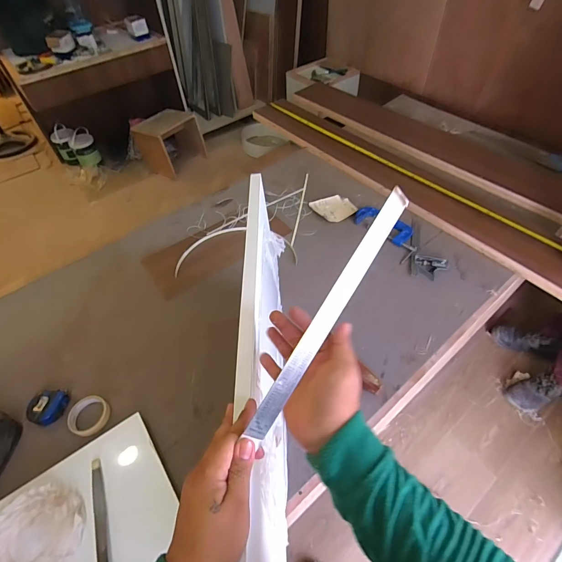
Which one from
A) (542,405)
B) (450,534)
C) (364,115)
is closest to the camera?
(450,534)

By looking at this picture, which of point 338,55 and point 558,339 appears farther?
point 338,55

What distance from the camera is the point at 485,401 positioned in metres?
1.331

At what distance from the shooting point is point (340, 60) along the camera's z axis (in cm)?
222.5

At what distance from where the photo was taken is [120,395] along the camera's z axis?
86.3cm

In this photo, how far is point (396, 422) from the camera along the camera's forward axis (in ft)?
4.296

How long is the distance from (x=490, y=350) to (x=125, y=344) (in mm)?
1430

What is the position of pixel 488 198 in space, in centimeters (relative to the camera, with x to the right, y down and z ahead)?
(78.4, -31.1, 126.7)

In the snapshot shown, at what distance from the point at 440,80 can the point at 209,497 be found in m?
2.199

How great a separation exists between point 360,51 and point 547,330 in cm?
189.9

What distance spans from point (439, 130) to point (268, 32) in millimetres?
1604

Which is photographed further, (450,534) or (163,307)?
(163,307)

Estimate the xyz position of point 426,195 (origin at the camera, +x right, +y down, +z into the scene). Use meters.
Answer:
(0.546, -0.320, 1.258)

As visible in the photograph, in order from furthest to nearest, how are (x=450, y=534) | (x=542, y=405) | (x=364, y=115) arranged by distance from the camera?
(x=364, y=115)
(x=542, y=405)
(x=450, y=534)

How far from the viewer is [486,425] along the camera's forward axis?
127.7 cm

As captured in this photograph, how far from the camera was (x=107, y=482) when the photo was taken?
27.84 inches

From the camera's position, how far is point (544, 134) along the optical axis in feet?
4.853

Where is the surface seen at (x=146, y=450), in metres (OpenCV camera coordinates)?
(-0.298, 0.375, 0.746)

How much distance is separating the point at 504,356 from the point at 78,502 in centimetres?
154.5

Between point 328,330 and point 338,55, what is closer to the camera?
point 328,330

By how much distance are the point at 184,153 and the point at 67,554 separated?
2.317 meters

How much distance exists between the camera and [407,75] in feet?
6.438

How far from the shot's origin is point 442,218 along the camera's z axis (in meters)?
1.194
